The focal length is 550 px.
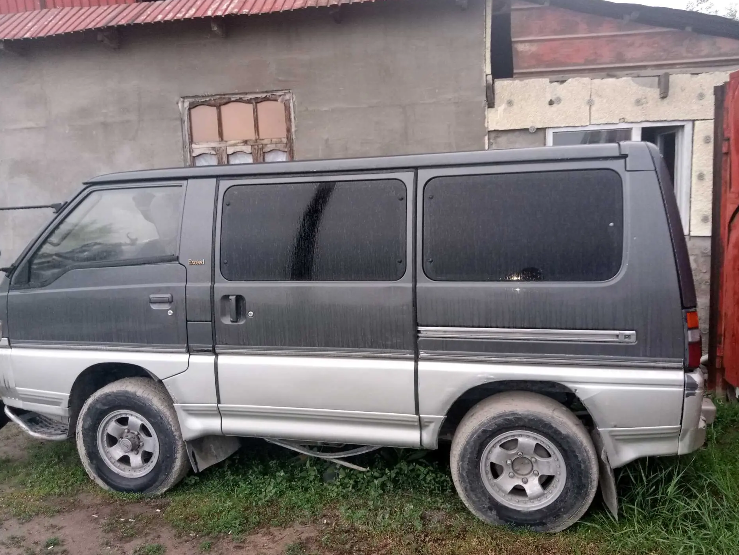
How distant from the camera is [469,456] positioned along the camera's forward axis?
310 cm

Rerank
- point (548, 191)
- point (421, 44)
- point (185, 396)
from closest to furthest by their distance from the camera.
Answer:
point (548, 191), point (185, 396), point (421, 44)

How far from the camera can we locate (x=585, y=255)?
2.89 meters

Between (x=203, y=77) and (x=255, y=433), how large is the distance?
4.57 m

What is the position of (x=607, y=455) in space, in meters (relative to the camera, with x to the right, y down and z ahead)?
(1.27, 0.95, 2.96)

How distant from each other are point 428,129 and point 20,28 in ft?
15.7

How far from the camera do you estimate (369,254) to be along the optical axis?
319 cm

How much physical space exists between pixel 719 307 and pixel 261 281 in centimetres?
417

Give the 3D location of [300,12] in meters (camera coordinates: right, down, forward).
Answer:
(-0.76, -2.90, 6.07)

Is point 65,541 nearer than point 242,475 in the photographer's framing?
Yes

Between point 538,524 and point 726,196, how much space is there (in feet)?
11.7

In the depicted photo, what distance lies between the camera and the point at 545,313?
293cm

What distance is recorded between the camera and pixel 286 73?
20.5 feet

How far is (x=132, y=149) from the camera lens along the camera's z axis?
665 cm

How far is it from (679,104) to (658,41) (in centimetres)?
70

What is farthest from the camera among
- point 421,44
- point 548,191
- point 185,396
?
point 421,44

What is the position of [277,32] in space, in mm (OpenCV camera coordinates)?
(-1034, -2732, 6183)

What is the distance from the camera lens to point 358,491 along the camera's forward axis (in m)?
3.63

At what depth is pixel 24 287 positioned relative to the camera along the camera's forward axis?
374 centimetres

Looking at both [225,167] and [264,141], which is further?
[264,141]

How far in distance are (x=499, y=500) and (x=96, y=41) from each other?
6.60m

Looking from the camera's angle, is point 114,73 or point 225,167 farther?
point 114,73

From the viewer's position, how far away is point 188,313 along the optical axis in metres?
3.43
